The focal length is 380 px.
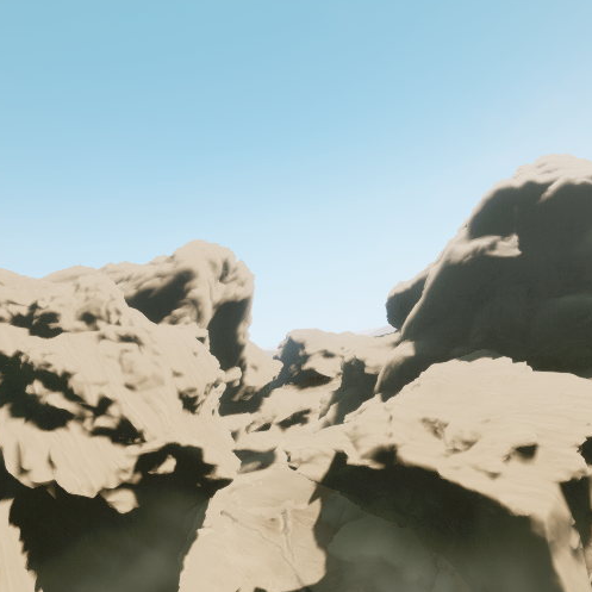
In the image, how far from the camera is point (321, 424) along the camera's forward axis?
79.4 m

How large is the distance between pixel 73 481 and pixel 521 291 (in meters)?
65.4

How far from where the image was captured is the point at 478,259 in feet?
213

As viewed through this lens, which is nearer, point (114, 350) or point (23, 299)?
point (114, 350)

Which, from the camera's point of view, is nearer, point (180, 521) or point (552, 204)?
point (180, 521)

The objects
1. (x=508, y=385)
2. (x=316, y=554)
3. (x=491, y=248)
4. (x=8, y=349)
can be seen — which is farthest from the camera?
(x=491, y=248)

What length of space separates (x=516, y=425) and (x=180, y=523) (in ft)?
118

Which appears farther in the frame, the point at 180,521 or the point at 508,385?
the point at 508,385

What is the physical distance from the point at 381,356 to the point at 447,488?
43.6 meters

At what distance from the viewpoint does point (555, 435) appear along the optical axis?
33.4 meters

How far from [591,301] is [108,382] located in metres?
66.1

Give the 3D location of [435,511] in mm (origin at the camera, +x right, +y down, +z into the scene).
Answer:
(12828, 19836, 34325)

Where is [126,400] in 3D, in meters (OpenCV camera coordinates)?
(-19.79, 12.39, 45.44)

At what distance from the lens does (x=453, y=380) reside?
48.4 meters

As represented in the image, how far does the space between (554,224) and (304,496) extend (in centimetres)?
6451

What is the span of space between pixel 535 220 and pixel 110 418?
73397 millimetres

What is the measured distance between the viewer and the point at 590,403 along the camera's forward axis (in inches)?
1449

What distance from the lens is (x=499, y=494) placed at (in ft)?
99.7

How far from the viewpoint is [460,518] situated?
32642mm

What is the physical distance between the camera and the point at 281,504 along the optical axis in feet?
213

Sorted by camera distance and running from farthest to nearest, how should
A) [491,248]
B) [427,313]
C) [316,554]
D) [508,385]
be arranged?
[427,313]
[491,248]
[316,554]
[508,385]

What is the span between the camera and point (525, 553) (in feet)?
90.8

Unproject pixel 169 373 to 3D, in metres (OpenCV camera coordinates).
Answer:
(-16.28, 10.12, 49.96)
